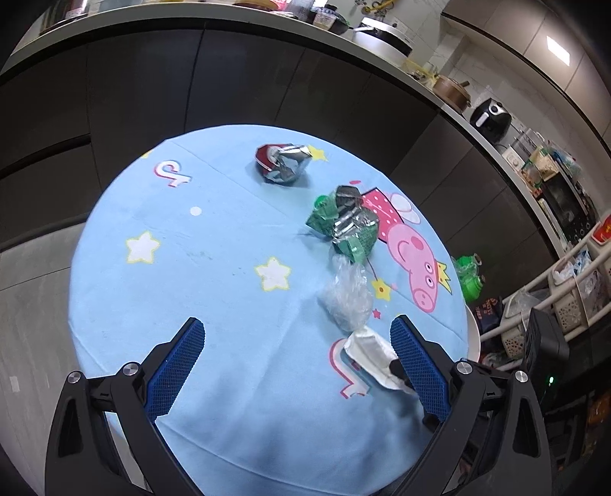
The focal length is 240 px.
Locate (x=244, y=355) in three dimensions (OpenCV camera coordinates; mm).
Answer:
(-47, 84, 182)

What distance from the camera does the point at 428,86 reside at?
122.3 cm

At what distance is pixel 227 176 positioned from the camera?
0.289 m

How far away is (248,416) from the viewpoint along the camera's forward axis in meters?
0.153

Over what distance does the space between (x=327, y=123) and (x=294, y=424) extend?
41.35 inches

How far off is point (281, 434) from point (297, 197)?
279 millimetres

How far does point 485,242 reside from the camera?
3.521 feet

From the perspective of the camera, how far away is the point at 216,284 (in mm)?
208

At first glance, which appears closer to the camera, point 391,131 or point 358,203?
point 358,203

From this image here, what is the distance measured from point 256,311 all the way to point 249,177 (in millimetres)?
185

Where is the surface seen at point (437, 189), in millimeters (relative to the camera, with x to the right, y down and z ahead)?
(880, -432, 1279)

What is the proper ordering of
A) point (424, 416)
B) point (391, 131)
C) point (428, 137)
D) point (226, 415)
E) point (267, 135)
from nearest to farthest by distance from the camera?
point (226, 415), point (424, 416), point (267, 135), point (391, 131), point (428, 137)

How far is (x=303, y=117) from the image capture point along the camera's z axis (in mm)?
828

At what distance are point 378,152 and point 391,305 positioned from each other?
4.109 ft

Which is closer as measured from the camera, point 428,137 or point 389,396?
point 389,396

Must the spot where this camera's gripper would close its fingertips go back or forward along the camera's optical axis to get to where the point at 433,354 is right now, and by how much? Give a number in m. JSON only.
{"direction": "back", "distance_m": 0.054}

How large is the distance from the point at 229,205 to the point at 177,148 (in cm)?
13.8

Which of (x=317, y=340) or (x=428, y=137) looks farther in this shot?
(x=428, y=137)

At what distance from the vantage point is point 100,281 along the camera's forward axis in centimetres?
15.8

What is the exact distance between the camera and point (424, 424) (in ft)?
0.616

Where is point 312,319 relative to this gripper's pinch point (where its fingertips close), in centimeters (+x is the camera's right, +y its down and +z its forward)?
(1.3, 2.6, 9.4)

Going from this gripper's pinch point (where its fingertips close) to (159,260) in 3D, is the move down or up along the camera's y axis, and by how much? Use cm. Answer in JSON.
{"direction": "up", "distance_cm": 3.2}

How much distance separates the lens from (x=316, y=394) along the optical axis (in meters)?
0.183

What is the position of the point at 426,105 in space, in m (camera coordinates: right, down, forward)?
(0.734, -0.878, 1.006)

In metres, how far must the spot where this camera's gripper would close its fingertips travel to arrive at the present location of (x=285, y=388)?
0.091

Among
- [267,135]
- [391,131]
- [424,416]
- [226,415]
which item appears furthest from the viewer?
[391,131]

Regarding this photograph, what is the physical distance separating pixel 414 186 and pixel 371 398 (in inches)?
60.79
